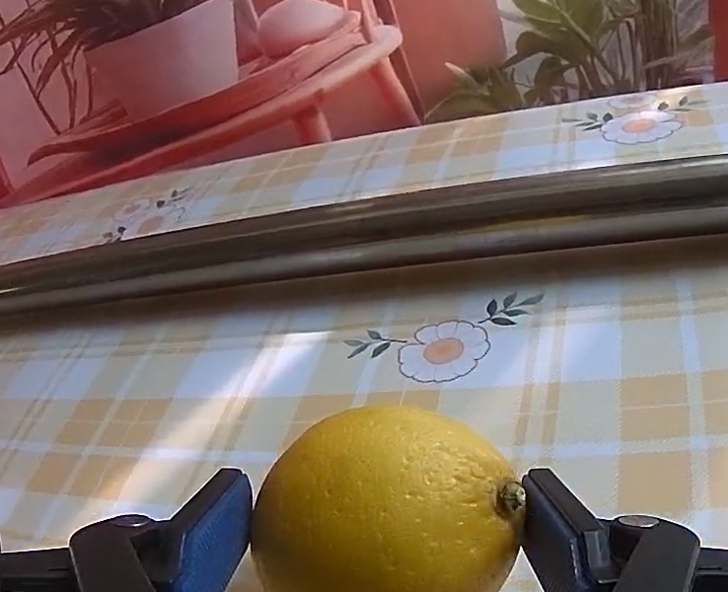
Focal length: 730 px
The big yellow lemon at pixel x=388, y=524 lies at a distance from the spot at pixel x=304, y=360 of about 15.0 cm.
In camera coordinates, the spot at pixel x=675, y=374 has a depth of 20.2 cm.
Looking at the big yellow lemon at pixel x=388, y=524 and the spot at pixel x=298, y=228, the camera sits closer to the big yellow lemon at pixel x=388, y=524.
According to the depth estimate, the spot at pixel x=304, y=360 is 26.7 cm from the camera.
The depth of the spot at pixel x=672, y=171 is 23.6 cm.
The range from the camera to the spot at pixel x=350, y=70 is 70.4 cm.
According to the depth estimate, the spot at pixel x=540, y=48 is 76.2 cm from the camera.
